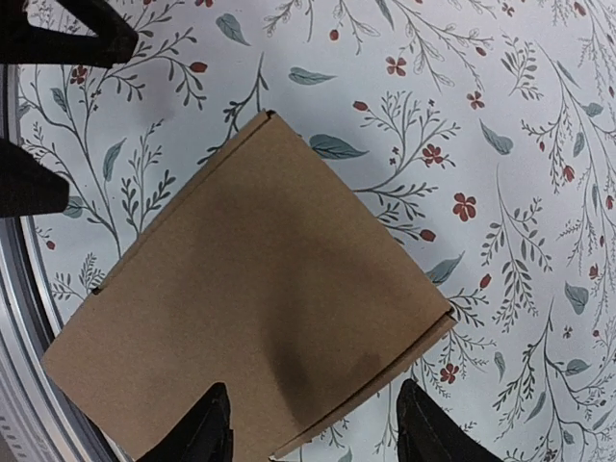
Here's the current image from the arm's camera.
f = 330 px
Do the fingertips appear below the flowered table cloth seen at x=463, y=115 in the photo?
Yes.
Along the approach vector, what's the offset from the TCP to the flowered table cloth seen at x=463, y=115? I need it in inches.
The flowered table cloth seen at x=463, y=115: 5.0 in.
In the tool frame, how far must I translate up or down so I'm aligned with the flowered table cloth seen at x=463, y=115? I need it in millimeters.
In the gripper's own frame, the vertical correction needed to align with the flowered table cloth seen at x=463, y=115 is 76 mm up.
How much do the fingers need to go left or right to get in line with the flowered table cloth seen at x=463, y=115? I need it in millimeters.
For the flowered table cloth seen at x=463, y=115: 93 mm right.
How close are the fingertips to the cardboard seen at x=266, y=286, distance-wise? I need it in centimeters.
The cardboard seen at x=266, y=286 is 4.3 cm away.
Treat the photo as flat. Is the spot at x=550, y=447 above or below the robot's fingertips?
The spot at x=550, y=447 appears below the robot's fingertips in the photo.
